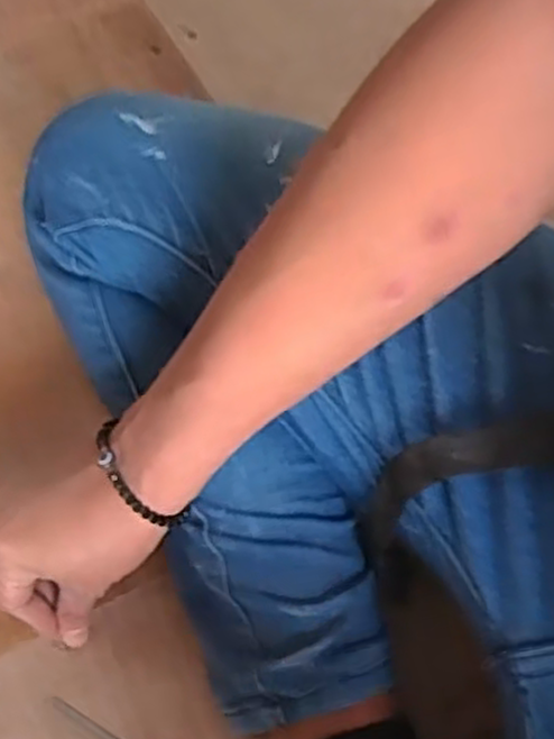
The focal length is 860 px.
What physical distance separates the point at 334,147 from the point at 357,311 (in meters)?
0.062

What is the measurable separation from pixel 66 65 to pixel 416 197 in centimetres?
48.1

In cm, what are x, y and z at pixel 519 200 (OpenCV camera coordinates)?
(8.5, -5.6, 34.5)

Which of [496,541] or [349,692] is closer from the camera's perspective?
[496,541]

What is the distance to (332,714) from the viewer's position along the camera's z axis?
433 mm

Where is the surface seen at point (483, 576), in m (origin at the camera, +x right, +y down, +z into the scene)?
(0.092, 0.095, 0.391)

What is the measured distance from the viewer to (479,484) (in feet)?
1.320

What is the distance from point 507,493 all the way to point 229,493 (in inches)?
5.50

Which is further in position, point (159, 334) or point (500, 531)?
point (159, 334)

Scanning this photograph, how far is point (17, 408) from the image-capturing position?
1.877ft

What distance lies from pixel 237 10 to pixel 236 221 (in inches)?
14.42

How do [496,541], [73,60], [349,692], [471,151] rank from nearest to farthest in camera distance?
[471,151] → [496,541] → [349,692] → [73,60]

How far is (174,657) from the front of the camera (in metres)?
0.499

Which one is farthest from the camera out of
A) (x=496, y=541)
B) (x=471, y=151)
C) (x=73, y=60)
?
(x=73, y=60)

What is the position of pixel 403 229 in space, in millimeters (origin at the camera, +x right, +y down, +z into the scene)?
(44, -48, 346)

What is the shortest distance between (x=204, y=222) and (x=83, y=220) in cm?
6.9

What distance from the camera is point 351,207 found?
13.74 inches

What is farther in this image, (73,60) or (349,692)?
(73,60)

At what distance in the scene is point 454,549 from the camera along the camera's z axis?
40.5 cm

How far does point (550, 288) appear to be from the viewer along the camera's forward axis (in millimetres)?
440

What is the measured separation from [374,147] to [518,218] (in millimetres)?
61

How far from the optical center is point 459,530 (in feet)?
1.323

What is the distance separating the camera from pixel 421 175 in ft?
1.103
